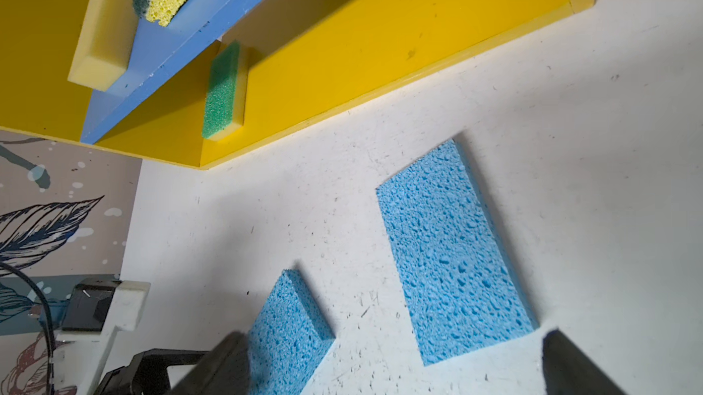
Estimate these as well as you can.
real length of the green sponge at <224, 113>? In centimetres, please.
12.0 centimetres
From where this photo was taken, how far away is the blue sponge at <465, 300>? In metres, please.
0.206 metres
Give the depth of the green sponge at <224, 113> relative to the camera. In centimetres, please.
42.5 centimetres
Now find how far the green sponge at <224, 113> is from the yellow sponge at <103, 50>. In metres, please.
0.136 metres
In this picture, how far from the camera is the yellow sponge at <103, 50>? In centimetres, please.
30.4 centimetres
